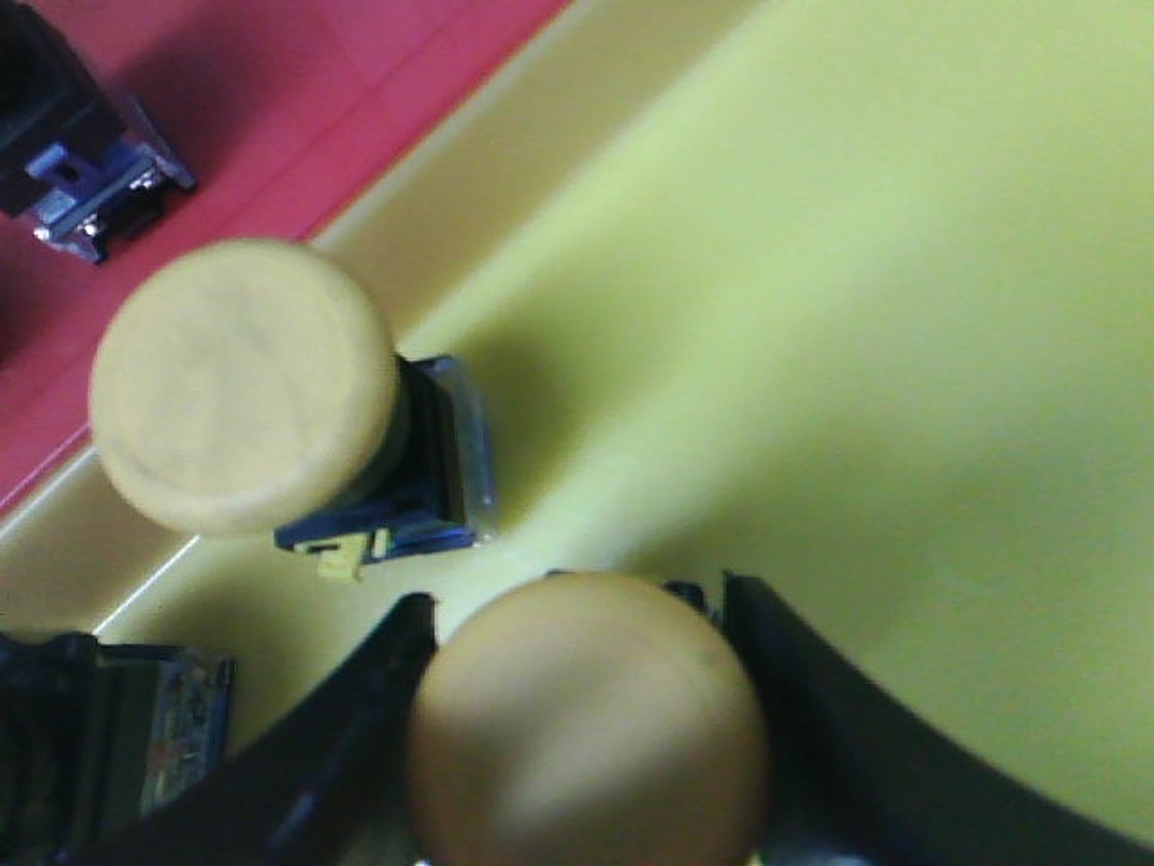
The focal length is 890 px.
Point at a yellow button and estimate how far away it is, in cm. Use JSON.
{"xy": [242, 397], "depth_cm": 10.6}
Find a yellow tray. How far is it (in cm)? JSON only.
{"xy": [783, 278], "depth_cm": 18.0}
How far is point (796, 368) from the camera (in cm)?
17.5
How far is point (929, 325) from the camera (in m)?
0.17
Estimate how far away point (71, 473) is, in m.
0.16
